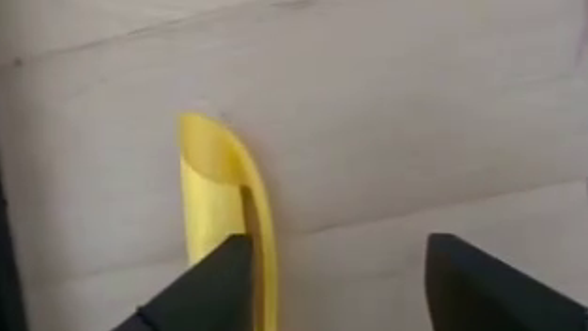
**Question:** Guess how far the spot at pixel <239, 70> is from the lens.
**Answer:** It's roughly 116 millimeters from the lens.

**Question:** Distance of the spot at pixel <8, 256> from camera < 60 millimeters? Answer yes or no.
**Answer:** no

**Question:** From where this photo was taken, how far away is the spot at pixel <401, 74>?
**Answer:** Around 112 millimeters.

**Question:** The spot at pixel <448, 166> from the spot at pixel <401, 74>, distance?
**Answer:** Somewhere around 19 millimeters.

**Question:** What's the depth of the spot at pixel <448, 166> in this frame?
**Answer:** Estimated at 110 millimeters.

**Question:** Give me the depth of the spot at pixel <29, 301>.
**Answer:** Approximately 121 millimeters.

